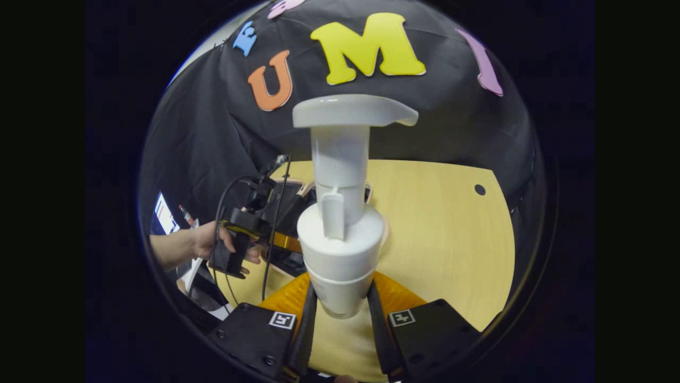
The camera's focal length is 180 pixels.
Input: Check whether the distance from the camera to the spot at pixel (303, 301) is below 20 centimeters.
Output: yep
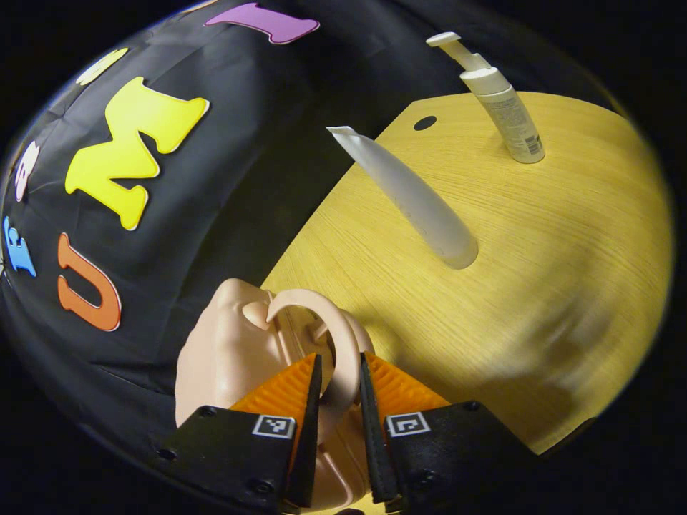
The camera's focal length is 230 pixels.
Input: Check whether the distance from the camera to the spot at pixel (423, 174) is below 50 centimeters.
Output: yep
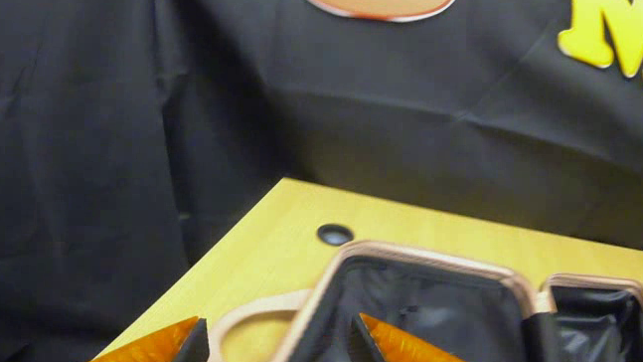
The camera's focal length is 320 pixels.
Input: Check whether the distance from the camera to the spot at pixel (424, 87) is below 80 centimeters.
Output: yep
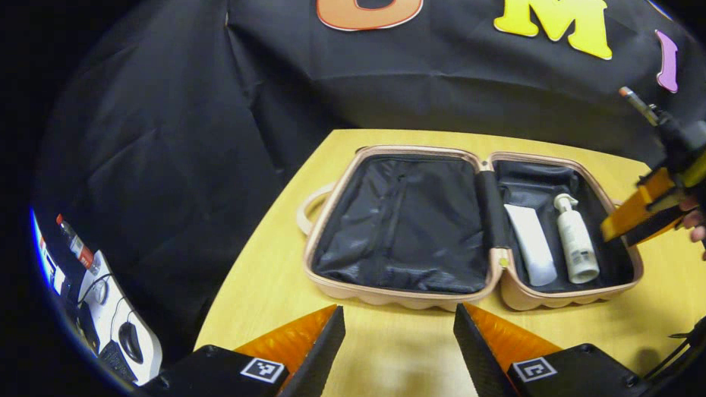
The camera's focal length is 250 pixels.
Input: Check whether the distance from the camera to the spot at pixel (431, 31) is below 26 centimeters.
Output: nope
